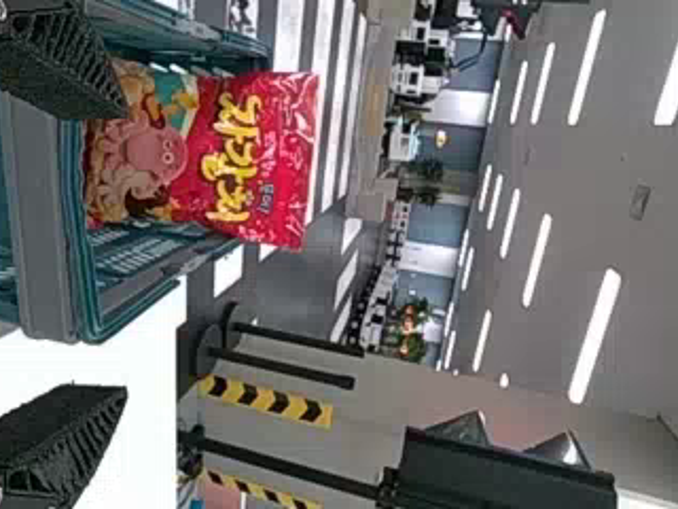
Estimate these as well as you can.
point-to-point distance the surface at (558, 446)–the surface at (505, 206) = 8.00 m
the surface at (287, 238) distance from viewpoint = 0.49 m
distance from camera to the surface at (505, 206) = 9.28 m
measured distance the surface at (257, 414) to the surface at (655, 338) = 2.61 m
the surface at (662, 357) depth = 3.05 m
